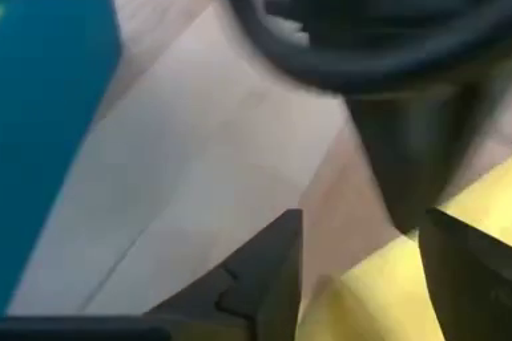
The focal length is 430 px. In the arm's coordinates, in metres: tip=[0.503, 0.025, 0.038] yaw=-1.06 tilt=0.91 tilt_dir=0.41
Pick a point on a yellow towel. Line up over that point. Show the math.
Yellow towel: at (353, 308)
Where the gripper would land: (332, 274)
Gap right in the image: about 0.006 m
Gap up in the image: about -0.011 m
Image right, in the arm's axes = (cos(yaw), sin(yaw)) = (cos(-1.06), sin(-1.06)) = (0.489, -0.872)
Image up, in the arm's axes = (-sin(yaw), cos(yaw)) = (0.872, 0.489)
Move = gap right * image right + gap up * image up = 0.006 * (0.489, -0.872) + (-0.011) * (0.872, 0.489) = (-0.007, -0.011) m
New position = tip + move = (0.503, 0.025) + (-0.007, -0.011) = (0.496, 0.014) m
Distance to move = sqrt((-0.007)^2 + (-0.011)^2) = 0.013 m
Lined up already (within 0.02 m)? 0.013 < 0.02, so yes
